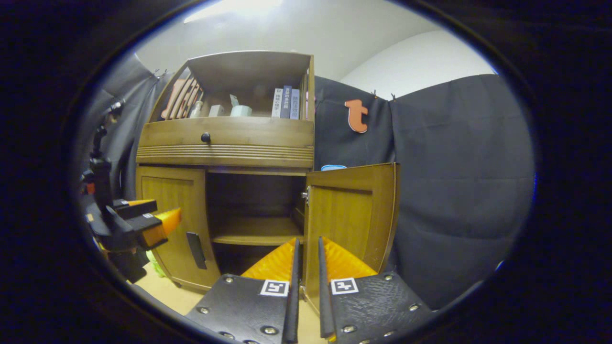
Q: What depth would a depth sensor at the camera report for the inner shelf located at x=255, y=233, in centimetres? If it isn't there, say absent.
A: Approx. 40.3 cm.
